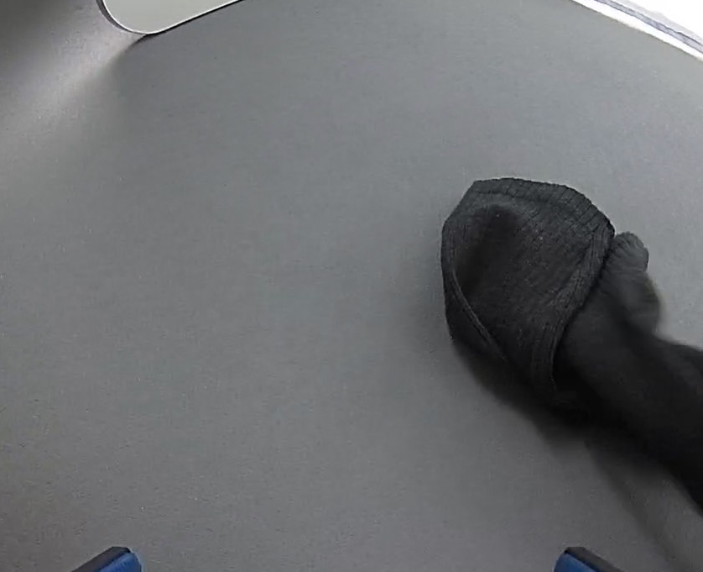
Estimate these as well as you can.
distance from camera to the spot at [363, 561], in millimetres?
240 millimetres
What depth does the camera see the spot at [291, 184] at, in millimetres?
381 millimetres
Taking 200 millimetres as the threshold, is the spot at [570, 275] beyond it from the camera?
yes
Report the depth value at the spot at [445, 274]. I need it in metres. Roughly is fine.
0.32 metres
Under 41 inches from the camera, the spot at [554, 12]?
yes
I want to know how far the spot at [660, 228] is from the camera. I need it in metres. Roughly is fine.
0.38 metres
